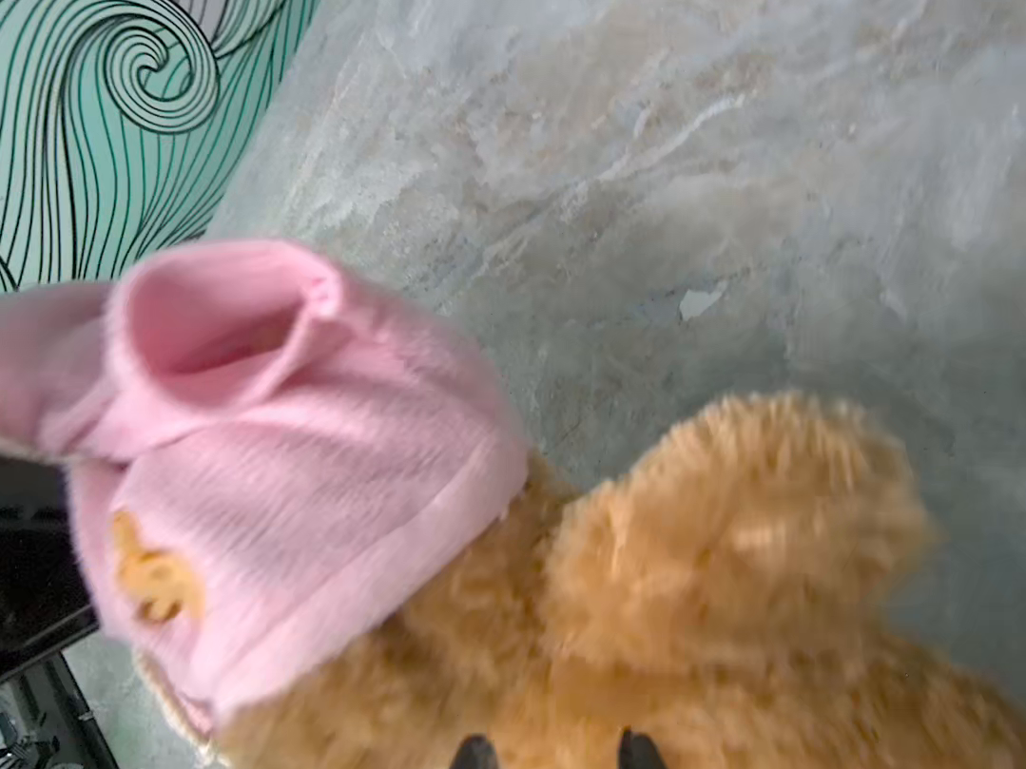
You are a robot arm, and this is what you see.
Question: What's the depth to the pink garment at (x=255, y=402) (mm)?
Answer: Around 147mm

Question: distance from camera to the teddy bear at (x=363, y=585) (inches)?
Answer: Around 5.2in

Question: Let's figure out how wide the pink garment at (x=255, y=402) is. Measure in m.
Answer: Around 0.097m

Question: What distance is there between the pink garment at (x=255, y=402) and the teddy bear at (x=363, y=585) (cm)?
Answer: Around 4.8cm

